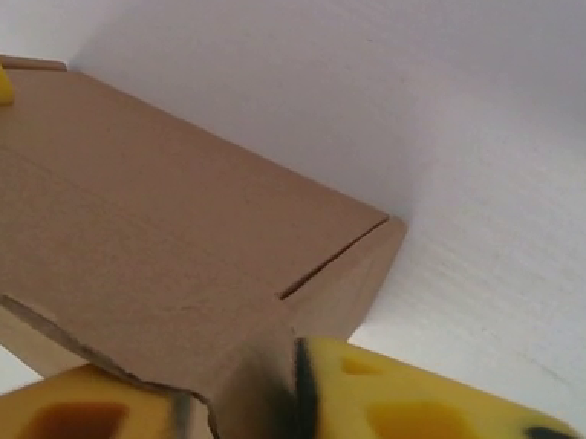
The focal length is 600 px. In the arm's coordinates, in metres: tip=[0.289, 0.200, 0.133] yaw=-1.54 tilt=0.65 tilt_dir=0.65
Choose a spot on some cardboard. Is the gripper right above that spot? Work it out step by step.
Cardboard: pixel (97, 230)
Where the gripper would land: (248, 371)
Error right in the image: about -0.033 m
Error up in the image: about 0.020 m
Image right, in the arm's axes = (cos(yaw), sin(yaw)) = (cos(-1.54), sin(-1.54)) = (0.031, -1.000)
Image up, in the arm's axes = (-sin(yaw), cos(yaw)) = (1.000, 0.031)
Move = error right * image right + error up * image up = -0.033 * (0.031, -1.000) + 0.020 * (1.000, 0.031) = (0.019, 0.034) m
New position = tip + move = (0.289, 0.200) + (0.019, 0.034) = (0.308, 0.234) m
Distance to move = sqrt(0.019^2 + 0.034^2) = 0.039 m
Lined up (within 0.02 m)? 0.039 >= 0.02, so no
